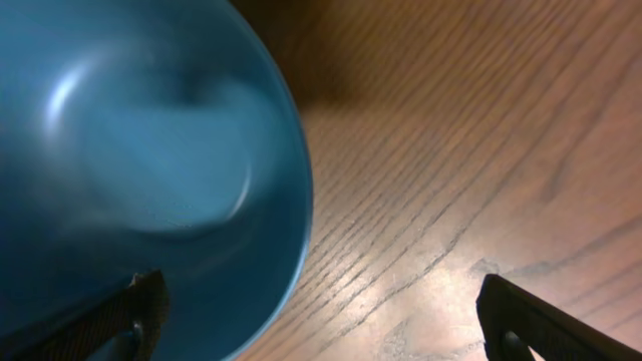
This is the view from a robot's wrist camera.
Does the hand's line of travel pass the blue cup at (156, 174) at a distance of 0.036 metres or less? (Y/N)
N

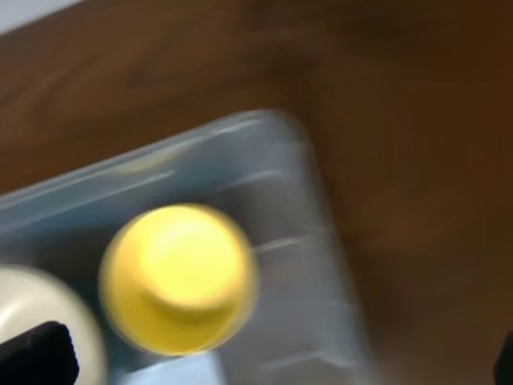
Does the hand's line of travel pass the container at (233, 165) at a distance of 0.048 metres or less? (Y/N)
N

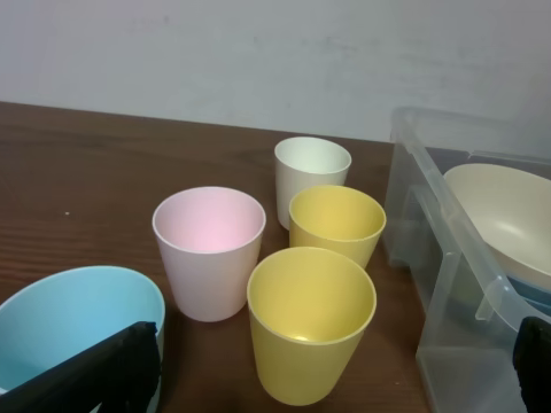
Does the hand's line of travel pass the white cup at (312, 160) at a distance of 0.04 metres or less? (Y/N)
N

